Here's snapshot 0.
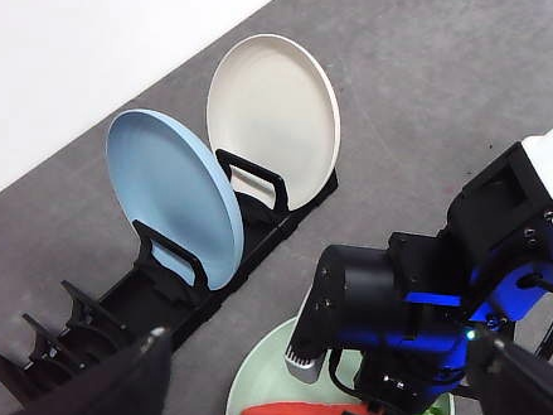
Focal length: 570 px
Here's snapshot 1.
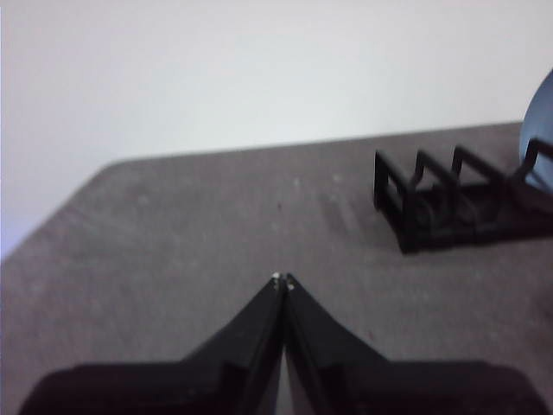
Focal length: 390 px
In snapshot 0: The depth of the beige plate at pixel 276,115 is 69 centimetres.
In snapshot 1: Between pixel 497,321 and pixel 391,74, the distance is 55 centimetres.
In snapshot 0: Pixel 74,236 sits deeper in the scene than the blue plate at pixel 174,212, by 13 centimetres.
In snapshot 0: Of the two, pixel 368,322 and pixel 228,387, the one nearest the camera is pixel 368,322.
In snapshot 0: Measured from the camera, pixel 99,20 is 86 centimetres away.
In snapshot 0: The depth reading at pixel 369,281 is 34 centimetres.
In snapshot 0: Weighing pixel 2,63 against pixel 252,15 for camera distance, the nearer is pixel 2,63.
